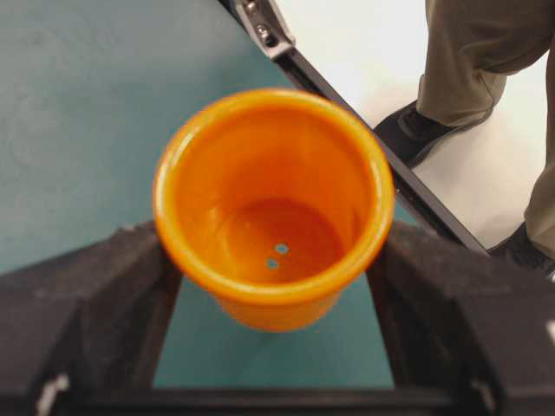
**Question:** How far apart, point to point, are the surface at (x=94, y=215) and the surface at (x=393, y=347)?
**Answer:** 13.8 centimeters

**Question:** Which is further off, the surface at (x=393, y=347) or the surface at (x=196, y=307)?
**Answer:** the surface at (x=196, y=307)

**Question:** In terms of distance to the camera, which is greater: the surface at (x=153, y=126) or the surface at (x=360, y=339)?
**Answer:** the surface at (x=153, y=126)

